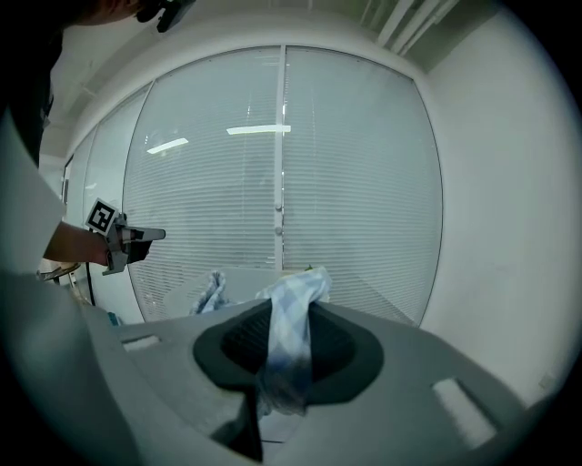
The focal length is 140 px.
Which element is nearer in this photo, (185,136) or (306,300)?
(306,300)

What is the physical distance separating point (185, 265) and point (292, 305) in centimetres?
81.9

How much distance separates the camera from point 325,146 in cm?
60.2

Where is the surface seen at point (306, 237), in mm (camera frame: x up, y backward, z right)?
(-29, -641, 69)

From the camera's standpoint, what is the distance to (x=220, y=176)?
60.5 cm

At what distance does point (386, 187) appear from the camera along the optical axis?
629 mm

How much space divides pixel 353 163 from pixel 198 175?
31.04 inches

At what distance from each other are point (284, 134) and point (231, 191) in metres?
0.380

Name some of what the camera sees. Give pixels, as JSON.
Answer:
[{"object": "checked cloth", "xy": [289, 350]}]

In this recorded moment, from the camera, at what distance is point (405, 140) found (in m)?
0.601

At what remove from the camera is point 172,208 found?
60.7 centimetres

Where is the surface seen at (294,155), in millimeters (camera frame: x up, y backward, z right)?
(360, -602, 9)

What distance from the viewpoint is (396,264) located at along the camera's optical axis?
67.4cm

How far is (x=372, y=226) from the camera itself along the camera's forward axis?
647 mm

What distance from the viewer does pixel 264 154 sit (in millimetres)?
601

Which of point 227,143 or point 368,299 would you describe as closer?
point 227,143

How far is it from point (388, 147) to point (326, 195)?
19.04 inches
